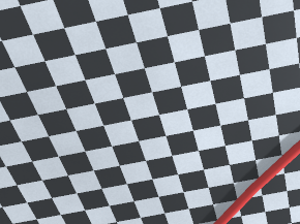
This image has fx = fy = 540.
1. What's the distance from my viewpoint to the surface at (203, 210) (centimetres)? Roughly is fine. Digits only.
25
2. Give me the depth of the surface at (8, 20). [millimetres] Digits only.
192
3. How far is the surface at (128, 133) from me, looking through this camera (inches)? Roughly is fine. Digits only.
9
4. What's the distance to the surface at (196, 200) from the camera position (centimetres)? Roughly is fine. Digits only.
25
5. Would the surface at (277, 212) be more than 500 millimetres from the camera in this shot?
No.
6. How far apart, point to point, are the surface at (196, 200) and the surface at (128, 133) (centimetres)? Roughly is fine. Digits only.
5
